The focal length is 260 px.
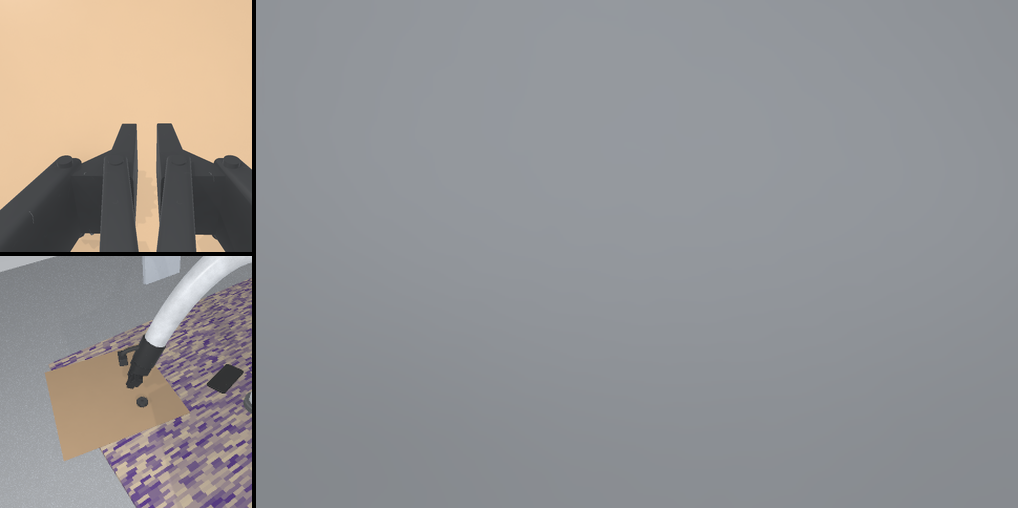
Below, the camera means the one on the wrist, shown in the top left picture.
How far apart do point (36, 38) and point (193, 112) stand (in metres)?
0.108

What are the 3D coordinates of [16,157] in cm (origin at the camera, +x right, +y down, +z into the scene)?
(-6.9, 2.0, 16.4)

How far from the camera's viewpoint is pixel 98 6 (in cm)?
15.9

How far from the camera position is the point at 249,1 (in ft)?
0.498

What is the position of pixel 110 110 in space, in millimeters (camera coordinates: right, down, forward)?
(-10, -10, 159)

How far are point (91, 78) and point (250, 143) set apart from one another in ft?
0.346

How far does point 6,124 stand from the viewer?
164 mm

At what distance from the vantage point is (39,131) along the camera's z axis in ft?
0.534

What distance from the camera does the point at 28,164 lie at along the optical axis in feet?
0.536

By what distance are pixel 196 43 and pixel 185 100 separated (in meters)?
0.035

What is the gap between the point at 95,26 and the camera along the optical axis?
16.0cm

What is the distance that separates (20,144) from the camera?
164 millimetres

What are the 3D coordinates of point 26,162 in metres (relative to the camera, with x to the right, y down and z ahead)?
(-0.063, 0.023, 0.163)

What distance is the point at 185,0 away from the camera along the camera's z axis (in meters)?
0.155

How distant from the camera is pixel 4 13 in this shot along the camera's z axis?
164 mm
